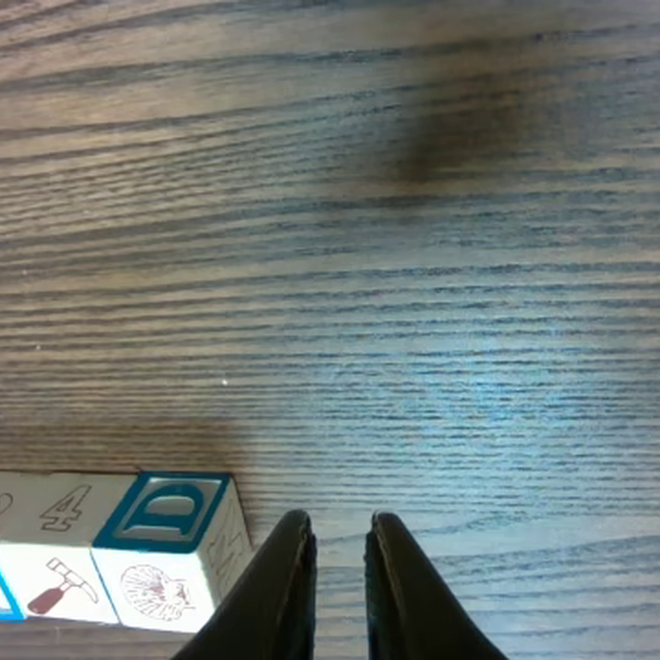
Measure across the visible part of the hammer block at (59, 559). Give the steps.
Real span ~ 3.9 cm
Edge pixels: (55, 617), (66, 474)
Span in the image = sqrt((66 - 55)**2 + (617 - 474)**2) = 143 px
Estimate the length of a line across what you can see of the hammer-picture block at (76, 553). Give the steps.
Real span ~ 4.0 cm
Edge pixels: (74, 619), (79, 474)
Span in the image = sqrt((79 - 74)**2 + (619 - 474)**2) = 145 px
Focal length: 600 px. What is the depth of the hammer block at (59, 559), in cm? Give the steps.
Depth = focal length * real span / span in the image = 600 * 3.9 / 143 = 16.4 cm
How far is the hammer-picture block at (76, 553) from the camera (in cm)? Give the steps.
Depth = focal length * real span / span in the image = 600 * 4.0 / 145 = 16.6 cm
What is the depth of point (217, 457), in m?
0.169
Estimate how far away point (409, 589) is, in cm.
6.7
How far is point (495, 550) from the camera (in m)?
0.167
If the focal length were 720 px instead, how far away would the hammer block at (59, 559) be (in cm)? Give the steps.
Depth = focal length * real span / span in the image = 720 * 3.9 / 143 = 19.6 cm
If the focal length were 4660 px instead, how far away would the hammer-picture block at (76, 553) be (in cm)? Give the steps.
Depth = focal length * real span / span in the image = 4660 * 4.0 / 145 = 128.6 cm
